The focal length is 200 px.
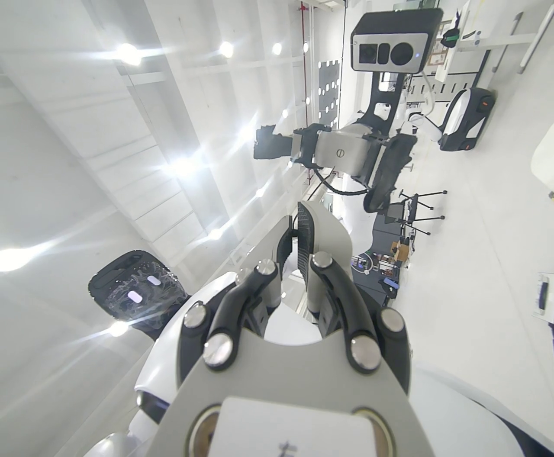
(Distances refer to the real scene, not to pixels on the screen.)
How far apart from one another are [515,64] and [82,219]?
535.5 cm

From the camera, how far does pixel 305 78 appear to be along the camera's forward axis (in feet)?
21.879

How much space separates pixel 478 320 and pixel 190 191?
4.589m

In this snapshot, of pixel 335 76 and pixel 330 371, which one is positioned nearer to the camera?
pixel 330 371

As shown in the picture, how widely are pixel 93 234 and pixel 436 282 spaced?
16.009 ft

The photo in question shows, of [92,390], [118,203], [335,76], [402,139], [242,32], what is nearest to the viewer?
[402,139]

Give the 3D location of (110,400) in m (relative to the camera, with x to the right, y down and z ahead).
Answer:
(-3.342, 3.397, 3.487)

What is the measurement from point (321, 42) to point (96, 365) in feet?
33.272

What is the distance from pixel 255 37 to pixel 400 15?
594.9cm

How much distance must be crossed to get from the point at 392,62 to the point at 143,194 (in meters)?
3.889

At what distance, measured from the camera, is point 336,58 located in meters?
6.840

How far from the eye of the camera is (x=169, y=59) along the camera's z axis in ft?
9.751

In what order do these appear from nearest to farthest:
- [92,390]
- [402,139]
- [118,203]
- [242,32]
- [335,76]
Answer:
1. [402,139]
2. [118,203]
3. [92,390]
4. [242,32]
5. [335,76]

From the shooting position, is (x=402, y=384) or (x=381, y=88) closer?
(x=402, y=384)

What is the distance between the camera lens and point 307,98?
6954mm

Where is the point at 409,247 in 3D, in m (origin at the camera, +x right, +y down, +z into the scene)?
(2.572, 0.745, 4.277)

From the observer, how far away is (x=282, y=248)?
0.120 meters

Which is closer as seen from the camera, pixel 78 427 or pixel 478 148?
pixel 478 148

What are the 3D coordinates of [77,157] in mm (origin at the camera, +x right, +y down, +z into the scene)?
(-2628, -689, 2343)

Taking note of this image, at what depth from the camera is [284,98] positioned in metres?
6.015

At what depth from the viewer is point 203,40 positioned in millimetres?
3496

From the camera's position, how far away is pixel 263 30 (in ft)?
15.085

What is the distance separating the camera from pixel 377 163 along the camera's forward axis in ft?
0.731
